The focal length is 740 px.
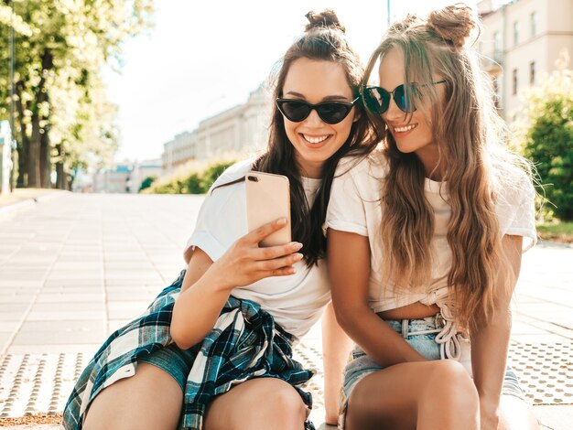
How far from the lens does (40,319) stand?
521 cm

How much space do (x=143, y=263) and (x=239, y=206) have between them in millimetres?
6296

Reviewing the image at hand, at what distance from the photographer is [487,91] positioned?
269cm

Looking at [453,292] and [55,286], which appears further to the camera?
[55,286]

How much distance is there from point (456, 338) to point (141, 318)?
109 centimetres

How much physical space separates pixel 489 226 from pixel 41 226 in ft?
41.8

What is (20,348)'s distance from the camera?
436 centimetres

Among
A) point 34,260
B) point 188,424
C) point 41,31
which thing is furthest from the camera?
point 41,31

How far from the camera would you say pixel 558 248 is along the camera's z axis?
10812 mm

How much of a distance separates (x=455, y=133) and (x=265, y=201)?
0.83m

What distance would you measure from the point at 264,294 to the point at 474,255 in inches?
28.3

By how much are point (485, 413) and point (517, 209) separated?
71 cm

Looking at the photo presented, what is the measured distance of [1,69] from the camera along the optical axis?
26328 mm

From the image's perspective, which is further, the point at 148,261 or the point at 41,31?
the point at 41,31

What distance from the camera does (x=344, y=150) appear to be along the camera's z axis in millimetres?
2715

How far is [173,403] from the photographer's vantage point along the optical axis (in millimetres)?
2246

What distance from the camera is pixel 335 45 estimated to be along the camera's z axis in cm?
263

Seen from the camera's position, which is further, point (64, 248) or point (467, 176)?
point (64, 248)

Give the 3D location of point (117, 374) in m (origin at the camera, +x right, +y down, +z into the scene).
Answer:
(-0.51, 0.48, 2.24)

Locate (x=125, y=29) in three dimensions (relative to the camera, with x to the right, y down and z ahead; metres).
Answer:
(-5.99, -6.91, 27.64)

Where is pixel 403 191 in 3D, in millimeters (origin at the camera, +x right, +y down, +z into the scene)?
(397, -79, 2520)

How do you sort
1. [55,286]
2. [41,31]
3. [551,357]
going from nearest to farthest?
1. [551,357]
2. [55,286]
3. [41,31]

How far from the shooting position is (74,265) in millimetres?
8211
